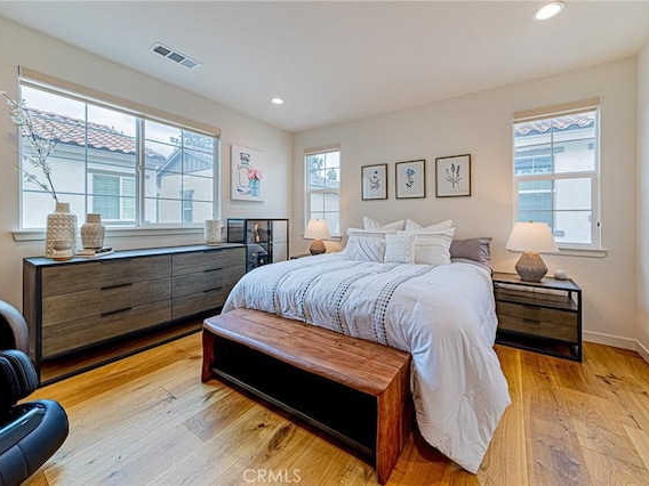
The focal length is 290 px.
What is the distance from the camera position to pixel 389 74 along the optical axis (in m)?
2.84

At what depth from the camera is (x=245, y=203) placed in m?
4.06

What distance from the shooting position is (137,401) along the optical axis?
1.87 meters

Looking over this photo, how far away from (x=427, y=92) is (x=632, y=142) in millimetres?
1890

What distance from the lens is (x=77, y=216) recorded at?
2.56 m

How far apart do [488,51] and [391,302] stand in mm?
2364

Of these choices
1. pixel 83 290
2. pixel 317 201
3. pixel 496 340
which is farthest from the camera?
pixel 317 201

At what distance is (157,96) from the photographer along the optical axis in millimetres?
3064

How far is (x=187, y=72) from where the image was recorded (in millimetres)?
2893

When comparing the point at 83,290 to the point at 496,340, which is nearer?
the point at 83,290

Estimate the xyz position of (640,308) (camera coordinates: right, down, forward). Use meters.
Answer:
(2.71, 0.56, 2.40)

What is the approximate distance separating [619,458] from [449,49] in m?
2.89

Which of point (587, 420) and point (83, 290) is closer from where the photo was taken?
point (587, 420)

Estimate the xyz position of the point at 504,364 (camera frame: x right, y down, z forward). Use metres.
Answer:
(1.46, 0.98, 2.30)

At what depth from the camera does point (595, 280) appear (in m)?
2.64

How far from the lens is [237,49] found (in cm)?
248

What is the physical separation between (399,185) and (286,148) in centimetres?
201

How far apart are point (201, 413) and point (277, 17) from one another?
2691 millimetres

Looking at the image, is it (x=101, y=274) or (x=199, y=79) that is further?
(x=199, y=79)

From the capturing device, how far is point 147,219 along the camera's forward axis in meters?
3.11

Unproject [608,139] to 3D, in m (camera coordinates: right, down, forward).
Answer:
(2.60, -0.94, 2.56)

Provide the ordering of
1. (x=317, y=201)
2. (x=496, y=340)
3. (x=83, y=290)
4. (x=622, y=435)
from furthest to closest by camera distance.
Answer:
(x=317, y=201)
(x=496, y=340)
(x=83, y=290)
(x=622, y=435)

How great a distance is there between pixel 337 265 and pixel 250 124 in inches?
105
